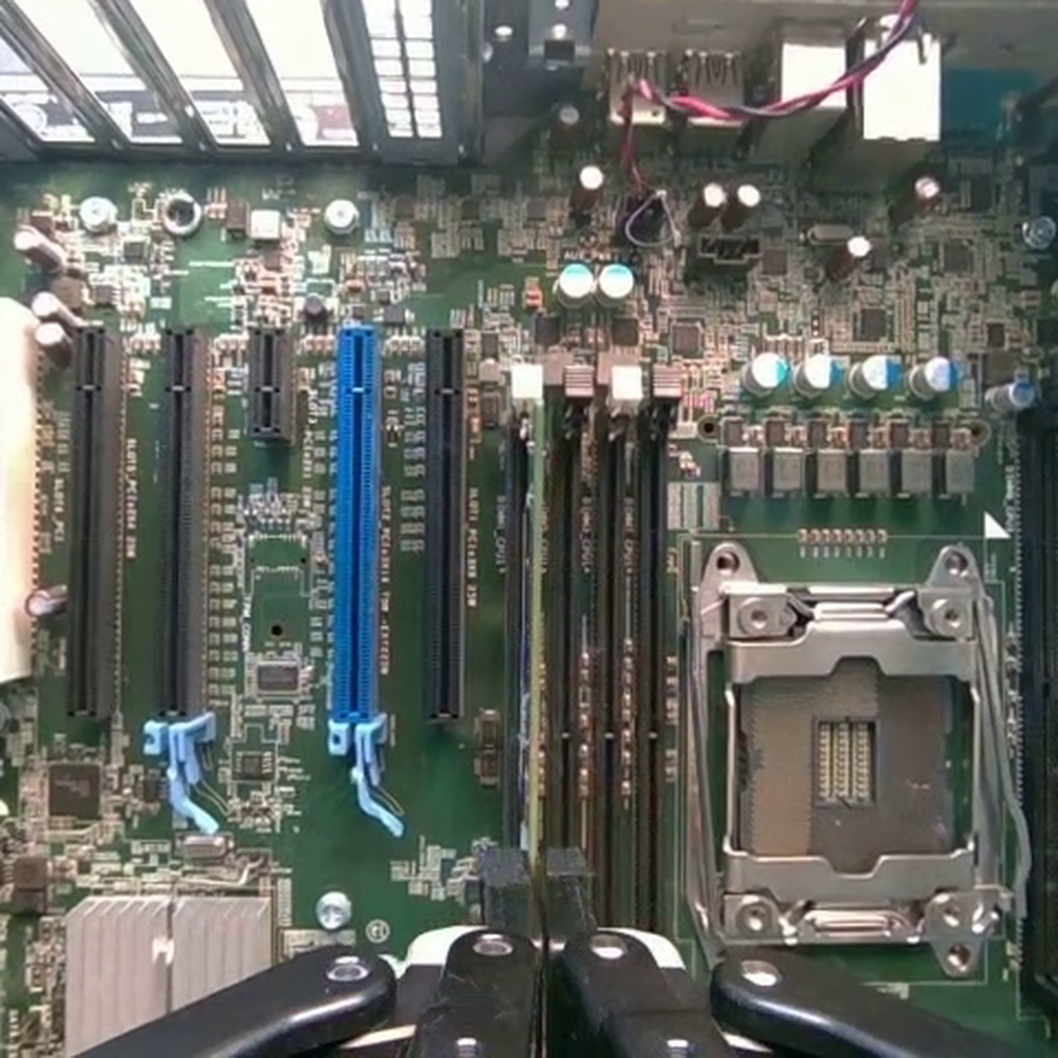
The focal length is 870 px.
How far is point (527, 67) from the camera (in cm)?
19.5
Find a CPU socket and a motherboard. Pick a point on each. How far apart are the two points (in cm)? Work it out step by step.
CPU socket: at (858, 706), depth ≈ 20.8 cm
Motherboard: at (378, 527), depth ≈ 20.7 cm
Difference across the image ≈ 12.3 cm
Depth difference = 20.8 - 20.7 = 0.1 cm
Straight-line distance = sqrt(difference across the image^2 + depth difference^2) = sqrt(12.3^2 + 0.1^2) = 12.3 cm
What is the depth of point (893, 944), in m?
0.21
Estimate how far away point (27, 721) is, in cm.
20.5
